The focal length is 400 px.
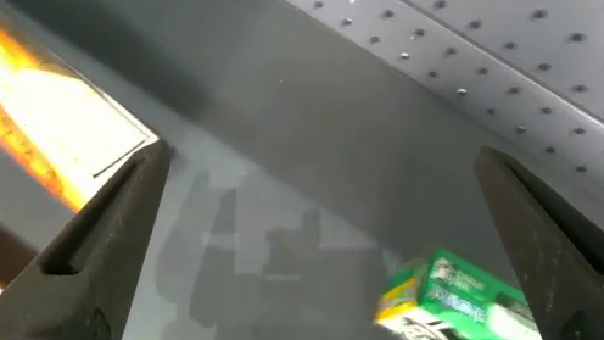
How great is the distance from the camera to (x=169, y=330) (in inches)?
7.64

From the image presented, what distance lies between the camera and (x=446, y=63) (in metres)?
0.282

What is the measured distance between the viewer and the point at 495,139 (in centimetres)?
29.8

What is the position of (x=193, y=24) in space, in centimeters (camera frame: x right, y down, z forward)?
(-8.2, -10.8, 29.7)

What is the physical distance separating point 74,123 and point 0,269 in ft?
0.271

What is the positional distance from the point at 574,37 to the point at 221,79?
218 millimetres

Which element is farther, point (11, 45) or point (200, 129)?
point (200, 129)

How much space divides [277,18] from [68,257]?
0.875 feet

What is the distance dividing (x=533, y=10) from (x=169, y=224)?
0.784ft

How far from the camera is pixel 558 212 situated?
94mm

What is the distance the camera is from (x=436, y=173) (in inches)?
10.89

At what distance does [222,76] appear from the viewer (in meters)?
0.280

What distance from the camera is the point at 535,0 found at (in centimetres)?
22.4

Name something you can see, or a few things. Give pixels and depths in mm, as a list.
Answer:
- orange box (18, 95): 175 mm
- green box (469, 308): 185 mm

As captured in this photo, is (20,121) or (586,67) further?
(586,67)

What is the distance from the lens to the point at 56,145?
0.566 ft

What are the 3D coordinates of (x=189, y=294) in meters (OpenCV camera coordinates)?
(-0.058, 0.064, 0.205)

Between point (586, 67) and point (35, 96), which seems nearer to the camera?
point (35, 96)
